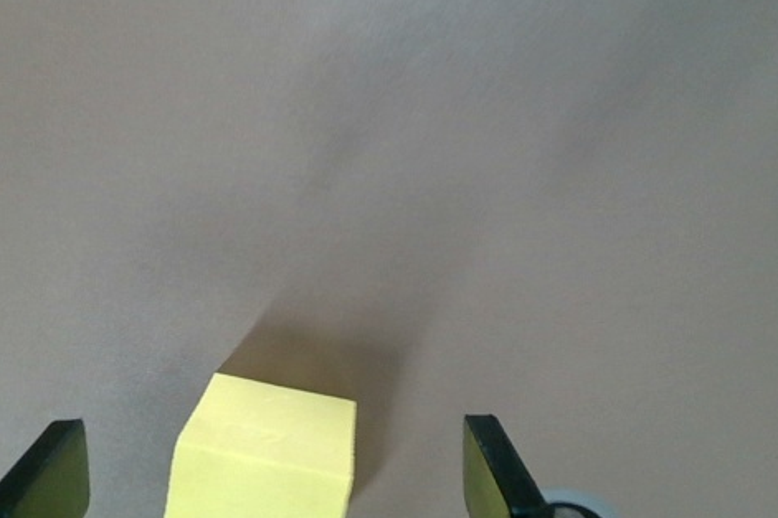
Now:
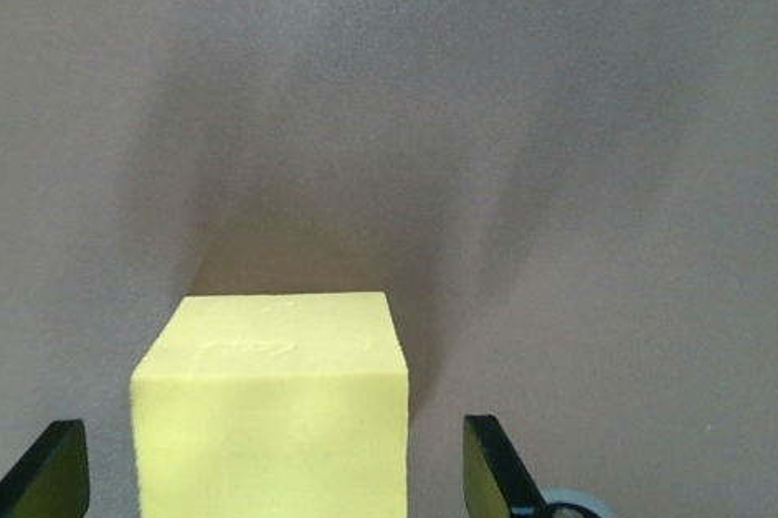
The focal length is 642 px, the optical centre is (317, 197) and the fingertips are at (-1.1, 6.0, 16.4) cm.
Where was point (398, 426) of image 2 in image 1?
[338, 511]
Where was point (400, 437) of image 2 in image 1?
[337, 517]
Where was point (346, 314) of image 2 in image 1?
[322, 417]
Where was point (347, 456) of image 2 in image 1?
out of view
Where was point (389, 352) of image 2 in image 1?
[342, 459]
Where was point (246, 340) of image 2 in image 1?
[253, 425]
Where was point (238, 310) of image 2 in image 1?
[250, 396]
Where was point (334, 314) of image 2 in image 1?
[315, 415]
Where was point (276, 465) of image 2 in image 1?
[256, 517]
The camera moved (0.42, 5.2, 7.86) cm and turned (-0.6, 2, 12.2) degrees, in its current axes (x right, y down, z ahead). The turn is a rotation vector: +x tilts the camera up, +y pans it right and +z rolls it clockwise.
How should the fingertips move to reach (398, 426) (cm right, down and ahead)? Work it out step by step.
Same point in image 1: (338, 511)
Lens distortion: small
Without the rotation = (338, 511) rotated by (0.6, -2, -12.2) degrees = (380, 493)
Disparity in y = 493 − 426 = 67 px
Pixels from centre = 493 − 197 = 296 px
Depth = (focal length × move down − pixels from centre × move ahead) / disparity = (642 × 5.2 − 296 × 7.86) / 67 = (3338.4 − 2326.56) / 67 = 1011.84 / 67 = 15.1 cm
Right of the camera = (x − centre x) × depth / focal length = (398 − 317) × 15.1 / 642 = 1.9 cm
Down from the camera = (y − centre y) × depth / focal length = (426 − 197) × 15.1 / 642 = 5.4 cm
Offset = (right, down, depth) − fingertips = (1.9, 5.4, 15.1) − (-1.1, 6.0, 16.4) = (3.0, -0.6, -1.3) cm
Between the fingers? maybe
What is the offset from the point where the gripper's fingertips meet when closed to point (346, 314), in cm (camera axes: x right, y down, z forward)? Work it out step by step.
Same point in image 1: (322, 417)
Lens distortion: small
Without the rotation = (322, 417) rotated by (0.6, -2, -12.2) degrees = (345, 406)
Disparity in y = 406 − 314 = 92 px
Pixels from centre = 406 − 197 = 209 px
Depth = (focal length × move down − pixels from centre × move ahead) / disparity = (642 × 5.2 − 209 × 7.86) / 92 = (3338.4 − 1642.74) / 92 = 1695.66 / 92 = 18.4 cm
Right of the camera = (x − centre x) × depth / focal length = (346 − 317) × 18.4 / 642 = 0.8 cm
Down from the camera = (y − centre y) × depth / focal length = (314 − 197) × 18.4 / 642 = 3.4 cm
Offset = (right, down, depth) − fingertips = (0.8, 3.4, 18.4) − (-1.1, 6.0, 16.4) = (1.9, -2.6, 2.0) cm
Between the fingers? no
